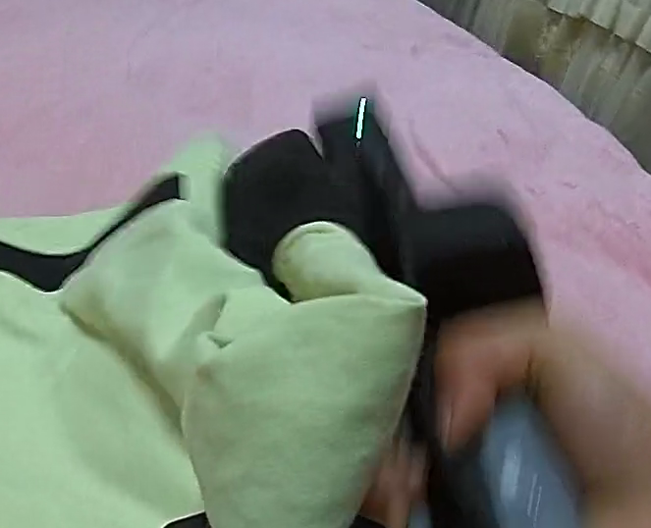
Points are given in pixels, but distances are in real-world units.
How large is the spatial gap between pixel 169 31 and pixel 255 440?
2.297 ft

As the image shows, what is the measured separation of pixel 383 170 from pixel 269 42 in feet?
1.811

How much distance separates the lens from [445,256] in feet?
0.526

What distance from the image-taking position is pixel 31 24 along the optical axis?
2.405ft

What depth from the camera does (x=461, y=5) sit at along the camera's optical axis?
1.530 metres

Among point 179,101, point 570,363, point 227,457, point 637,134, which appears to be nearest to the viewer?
point 227,457

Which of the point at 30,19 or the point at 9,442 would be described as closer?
the point at 9,442

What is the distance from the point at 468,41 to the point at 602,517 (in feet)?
2.343

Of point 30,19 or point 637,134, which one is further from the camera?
point 637,134

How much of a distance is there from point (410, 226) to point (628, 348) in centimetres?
26.0

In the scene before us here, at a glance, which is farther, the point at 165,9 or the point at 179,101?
the point at 165,9

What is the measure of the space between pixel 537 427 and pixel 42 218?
343 mm

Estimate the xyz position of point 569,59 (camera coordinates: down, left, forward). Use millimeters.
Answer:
(-443, -525, 1185)

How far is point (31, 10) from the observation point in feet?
2.563

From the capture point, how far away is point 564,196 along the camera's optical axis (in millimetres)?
473

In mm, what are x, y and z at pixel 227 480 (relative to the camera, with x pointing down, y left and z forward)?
(33, 15, 89)

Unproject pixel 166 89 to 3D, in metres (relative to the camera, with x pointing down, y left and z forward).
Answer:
(-0.172, 0.150, 0.563)

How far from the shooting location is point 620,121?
1092 mm

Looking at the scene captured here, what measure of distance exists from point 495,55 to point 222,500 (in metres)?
0.734

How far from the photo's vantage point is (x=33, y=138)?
19.15 inches

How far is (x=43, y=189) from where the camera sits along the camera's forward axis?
42.7cm

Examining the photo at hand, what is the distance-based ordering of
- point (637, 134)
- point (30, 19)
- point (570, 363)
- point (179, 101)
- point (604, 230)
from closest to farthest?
point (570, 363) < point (604, 230) < point (179, 101) < point (30, 19) < point (637, 134)

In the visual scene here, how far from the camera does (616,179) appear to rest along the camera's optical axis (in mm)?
508
